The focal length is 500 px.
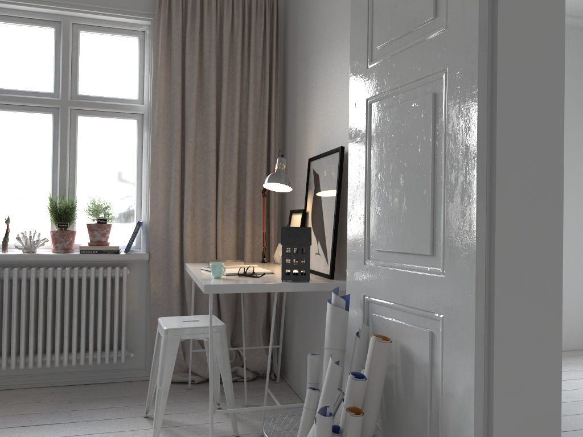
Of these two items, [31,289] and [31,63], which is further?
[31,63]

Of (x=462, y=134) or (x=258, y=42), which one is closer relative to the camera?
(x=462, y=134)

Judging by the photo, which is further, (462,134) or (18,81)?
(18,81)

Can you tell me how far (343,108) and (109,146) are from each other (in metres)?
1.73

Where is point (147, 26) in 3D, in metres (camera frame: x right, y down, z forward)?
(-0.96, -1.28, 3.39)

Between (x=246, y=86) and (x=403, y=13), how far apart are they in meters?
1.90

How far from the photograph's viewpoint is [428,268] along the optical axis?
1.53 meters

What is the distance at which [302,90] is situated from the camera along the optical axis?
10.2 feet

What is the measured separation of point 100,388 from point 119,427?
0.66 m

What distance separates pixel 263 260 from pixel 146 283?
792mm

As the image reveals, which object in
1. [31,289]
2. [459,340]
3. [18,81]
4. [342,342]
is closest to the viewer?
[459,340]

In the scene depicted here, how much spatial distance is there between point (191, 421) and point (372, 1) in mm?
2152

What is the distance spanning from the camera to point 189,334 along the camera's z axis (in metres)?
2.39

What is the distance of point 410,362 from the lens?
1.59 metres

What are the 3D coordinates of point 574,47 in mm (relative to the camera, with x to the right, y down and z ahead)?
(2399, -1434, 4277)

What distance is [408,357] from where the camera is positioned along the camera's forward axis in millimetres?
1601

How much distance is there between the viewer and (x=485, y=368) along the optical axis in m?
1.38

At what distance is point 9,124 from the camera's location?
3.20 metres

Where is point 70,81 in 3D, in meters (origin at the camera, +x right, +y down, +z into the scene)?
(-1.43, -0.88, 3.26)

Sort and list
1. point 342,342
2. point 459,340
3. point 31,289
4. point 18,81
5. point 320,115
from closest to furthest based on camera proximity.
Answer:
point 459,340 < point 342,342 < point 320,115 < point 31,289 < point 18,81

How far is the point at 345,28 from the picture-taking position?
2.44 meters

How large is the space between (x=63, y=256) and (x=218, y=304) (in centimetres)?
101

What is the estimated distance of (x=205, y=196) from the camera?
3.29 m
